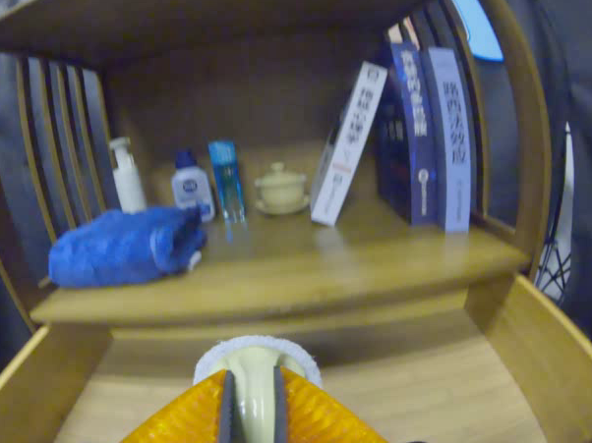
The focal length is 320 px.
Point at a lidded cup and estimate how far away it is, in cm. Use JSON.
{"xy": [280, 188], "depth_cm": 44.9}
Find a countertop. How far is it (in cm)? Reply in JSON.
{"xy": [308, 273], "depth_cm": 29.7}
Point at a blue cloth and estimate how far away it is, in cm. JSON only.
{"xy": [126, 246], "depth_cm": 30.5}
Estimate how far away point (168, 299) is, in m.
0.286
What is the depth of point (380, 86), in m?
0.327
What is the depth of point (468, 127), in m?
0.283
